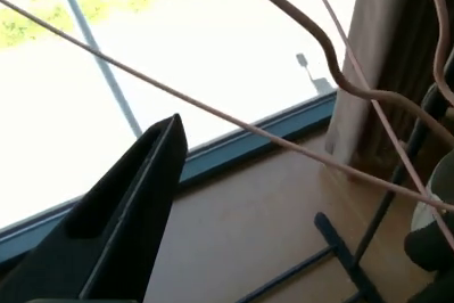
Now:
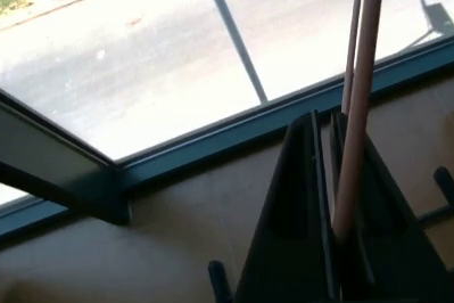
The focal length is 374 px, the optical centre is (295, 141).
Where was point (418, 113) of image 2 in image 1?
[296, 166]
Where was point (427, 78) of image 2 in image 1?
[301, 134]
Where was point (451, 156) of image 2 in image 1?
[327, 202]
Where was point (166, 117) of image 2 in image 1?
[35, 189]
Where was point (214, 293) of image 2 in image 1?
out of view
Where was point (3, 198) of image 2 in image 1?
out of view
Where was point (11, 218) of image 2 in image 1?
out of view
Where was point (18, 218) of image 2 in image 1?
out of view
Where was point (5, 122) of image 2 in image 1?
out of view
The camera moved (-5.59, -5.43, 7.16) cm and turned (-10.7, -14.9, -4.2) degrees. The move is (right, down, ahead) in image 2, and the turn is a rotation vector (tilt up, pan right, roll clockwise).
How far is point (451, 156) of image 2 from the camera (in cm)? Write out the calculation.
Same point in image 1: (327, 202)
Lens distortion: small
Without the rotation = (327, 202) rotated by (10.7, 14.9, 4.2) degrees = (426, 139)
Disparity in x = 426 - 451 = -25 px
Pixels from centre = 426 - 295 = 131 px
Depth = (focal length * move right - pixels from centre * move ahead) / disparity = (374 * (-5.59) - 131 * 7.16) / (-25) = (-2090.66 - 937.96) / (-25) = -3028.62 / (-25) = 121.1 cm
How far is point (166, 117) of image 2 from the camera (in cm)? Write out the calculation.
Same point in image 1: (35, 189)
Lens distortion: small
Without the rotation = (35, 189) rotated by (10.7, 14.9, 4.2) degrees = (160, 104)
Disparity in y = 104 - 117 = -13 px
Pixels from centre = 104 - 141 = -37 px
Depth = (focal length * move down - pixels from centre * move ahead) / disparity = (374 * (-5.43) - (-37) * 7.16) / (-13) = (-2030.82 - (-264.92)) / (-13) = -1765.9 / (-13) = 135.8 cm
